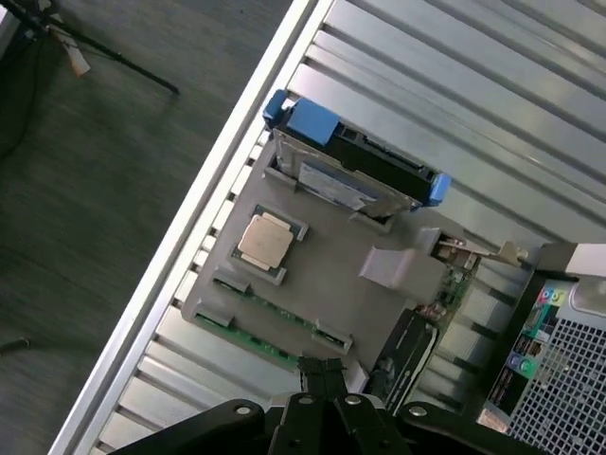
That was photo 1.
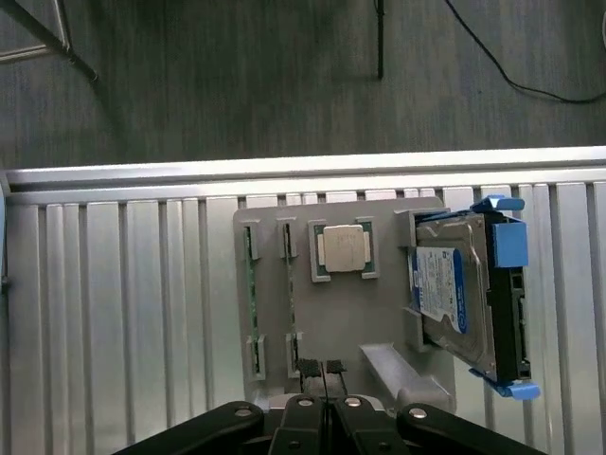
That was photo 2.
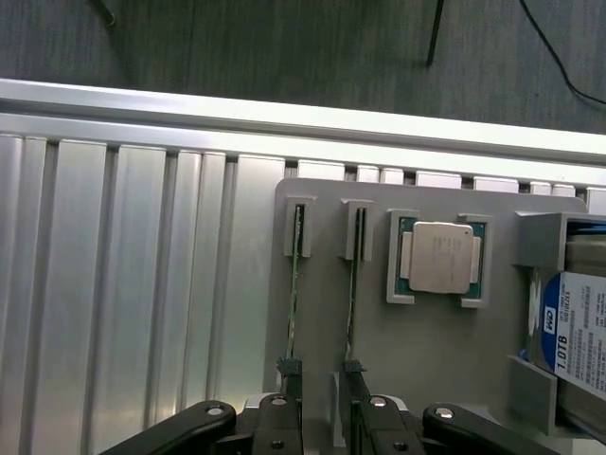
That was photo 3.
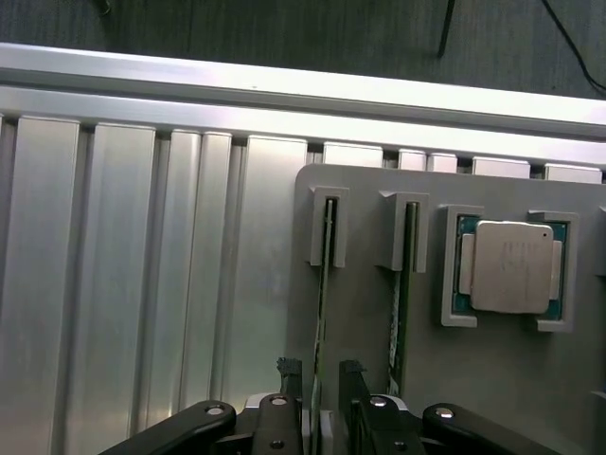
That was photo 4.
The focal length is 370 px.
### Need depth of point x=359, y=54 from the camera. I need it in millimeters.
The z-distance from the camera to point x=359, y=54 is 1044 mm.

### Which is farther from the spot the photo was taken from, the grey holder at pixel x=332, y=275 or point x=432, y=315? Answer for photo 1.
Out of the grey holder at pixel x=332, y=275 and point x=432, y=315, the one further from the camera is the grey holder at pixel x=332, y=275.

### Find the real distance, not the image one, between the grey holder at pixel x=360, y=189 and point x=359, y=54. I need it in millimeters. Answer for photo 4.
The vector from the grey holder at pixel x=360, y=189 to point x=359, y=54 has a length of 988 mm.

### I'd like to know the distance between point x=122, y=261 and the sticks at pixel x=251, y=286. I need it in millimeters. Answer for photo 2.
The straight-line distance between point x=122, y=261 and the sticks at pixel x=251, y=286 is 134 mm.

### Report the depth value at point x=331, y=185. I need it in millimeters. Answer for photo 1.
Seen from the camera, point x=331, y=185 lies at a depth of 288 mm.

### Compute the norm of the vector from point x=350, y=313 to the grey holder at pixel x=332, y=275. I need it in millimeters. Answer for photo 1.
The distance of point x=350, y=313 from the grey holder at pixel x=332, y=275 is about 41 mm.

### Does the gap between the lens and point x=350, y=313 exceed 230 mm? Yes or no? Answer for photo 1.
yes

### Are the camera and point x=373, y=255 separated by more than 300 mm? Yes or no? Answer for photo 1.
yes

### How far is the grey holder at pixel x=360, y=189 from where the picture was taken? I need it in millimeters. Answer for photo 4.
The distance between the lens and the grey holder at pixel x=360, y=189 is 189 mm.

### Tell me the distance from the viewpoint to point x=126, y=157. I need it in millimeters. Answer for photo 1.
Seen from the camera, point x=126, y=157 lies at a depth of 1212 mm.

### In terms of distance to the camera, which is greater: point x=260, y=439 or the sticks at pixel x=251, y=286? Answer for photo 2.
For point x=260, y=439 versus the sticks at pixel x=251, y=286, the deeper object is the sticks at pixel x=251, y=286.

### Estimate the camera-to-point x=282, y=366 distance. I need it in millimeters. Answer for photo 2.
Point x=282, y=366 sits 359 mm from the camera.

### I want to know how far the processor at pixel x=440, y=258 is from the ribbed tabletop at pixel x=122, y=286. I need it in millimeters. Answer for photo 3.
The ribbed tabletop at pixel x=122, y=286 lies at a distance from the processor at pixel x=440, y=258 of about 205 mm.

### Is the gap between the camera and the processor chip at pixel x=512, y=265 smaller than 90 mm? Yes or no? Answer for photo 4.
no

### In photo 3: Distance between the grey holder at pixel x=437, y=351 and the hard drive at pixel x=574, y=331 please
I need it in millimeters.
The distance separating the grey holder at pixel x=437, y=351 and the hard drive at pixel x=574, y=331 is roughly 77 mm.

